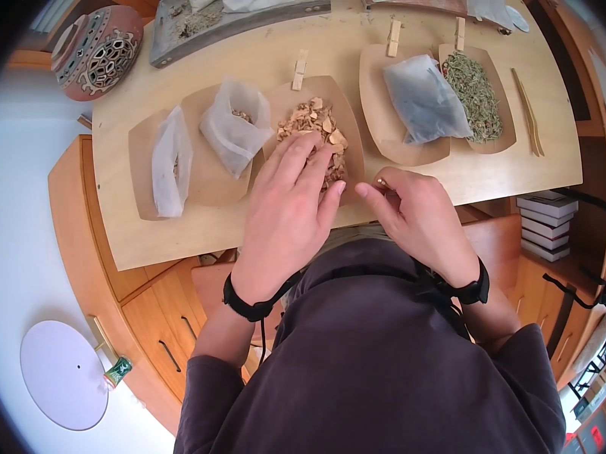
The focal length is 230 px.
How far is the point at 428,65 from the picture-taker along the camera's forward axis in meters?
0.205

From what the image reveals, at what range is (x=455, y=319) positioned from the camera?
0.284 m

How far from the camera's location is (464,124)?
21.4 cm

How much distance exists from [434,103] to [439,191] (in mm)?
122

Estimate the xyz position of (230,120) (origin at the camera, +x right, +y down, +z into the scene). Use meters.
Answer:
(-0.080, -0.116, 0.226)

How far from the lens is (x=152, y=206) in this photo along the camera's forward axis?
32.1 cm

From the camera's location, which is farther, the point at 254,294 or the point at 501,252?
the point at 501,252

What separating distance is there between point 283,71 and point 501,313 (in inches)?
18.37

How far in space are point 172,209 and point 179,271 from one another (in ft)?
2.680

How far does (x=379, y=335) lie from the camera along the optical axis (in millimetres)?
228

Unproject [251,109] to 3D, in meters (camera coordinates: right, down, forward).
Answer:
(-0.067, -0.151, 0.268)

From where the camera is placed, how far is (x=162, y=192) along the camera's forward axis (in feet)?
0.973

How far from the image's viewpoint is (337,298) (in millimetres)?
291

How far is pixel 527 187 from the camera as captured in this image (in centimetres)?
25.9

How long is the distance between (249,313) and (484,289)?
26.8cm

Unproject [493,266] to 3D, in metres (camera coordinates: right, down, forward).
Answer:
(0.625, 0.127, 0.568)

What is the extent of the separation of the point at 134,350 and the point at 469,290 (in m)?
0.991

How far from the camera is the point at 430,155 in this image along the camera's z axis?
26.1cm

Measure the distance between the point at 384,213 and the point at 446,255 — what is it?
3.07 inches
